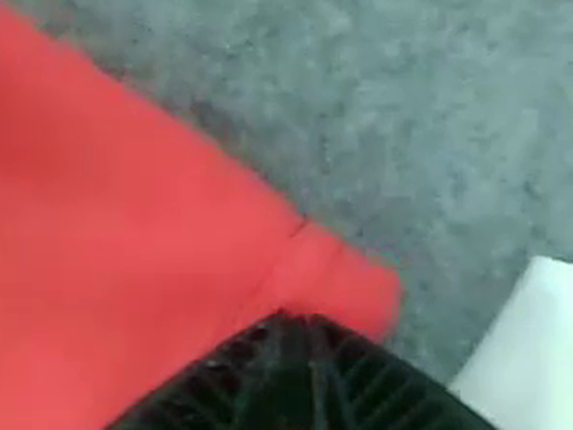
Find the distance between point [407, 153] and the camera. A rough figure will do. 15 cm.
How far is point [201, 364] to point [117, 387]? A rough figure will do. 3 cm.
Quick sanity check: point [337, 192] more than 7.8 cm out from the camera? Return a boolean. True
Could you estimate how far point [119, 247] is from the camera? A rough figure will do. 14 cm.
